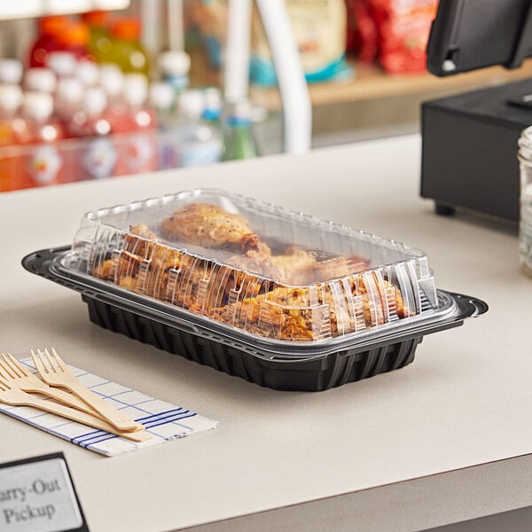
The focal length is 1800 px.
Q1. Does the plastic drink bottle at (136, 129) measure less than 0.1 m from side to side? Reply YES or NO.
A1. YES

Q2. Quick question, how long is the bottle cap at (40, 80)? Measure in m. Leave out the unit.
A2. 0.04

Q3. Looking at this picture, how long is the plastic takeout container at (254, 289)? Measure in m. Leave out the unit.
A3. 0.36

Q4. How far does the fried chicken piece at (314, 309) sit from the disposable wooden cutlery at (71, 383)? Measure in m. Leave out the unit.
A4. 0.19

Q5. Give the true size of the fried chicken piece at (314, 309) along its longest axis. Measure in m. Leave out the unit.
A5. 0.14

